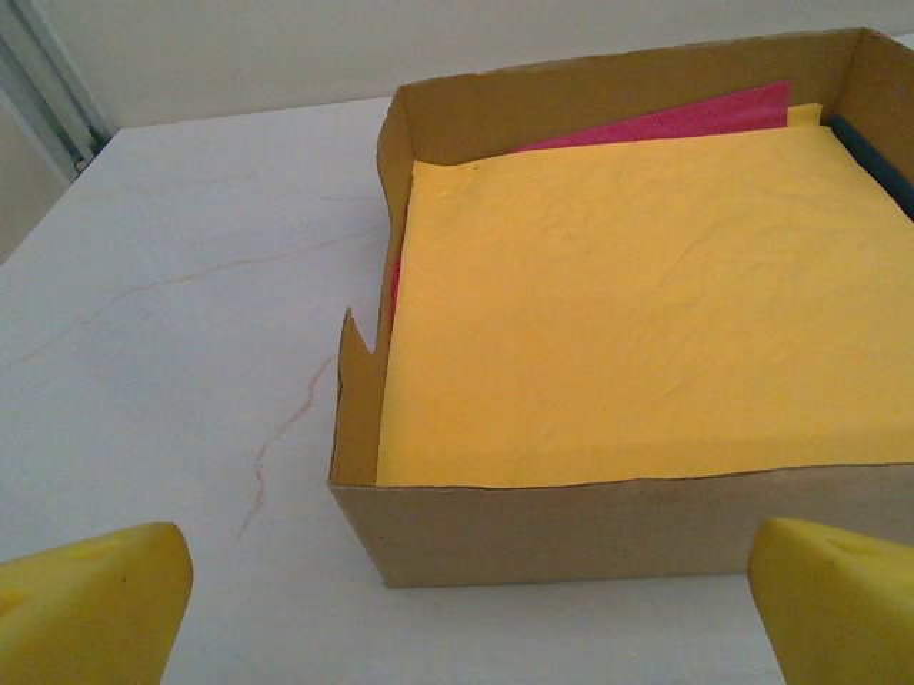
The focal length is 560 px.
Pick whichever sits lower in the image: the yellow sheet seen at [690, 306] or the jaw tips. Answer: the jaw tips
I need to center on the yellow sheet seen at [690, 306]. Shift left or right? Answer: right
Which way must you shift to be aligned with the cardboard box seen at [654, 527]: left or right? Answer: right
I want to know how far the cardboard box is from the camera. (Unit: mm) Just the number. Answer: 124
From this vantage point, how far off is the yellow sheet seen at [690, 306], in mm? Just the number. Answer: 201
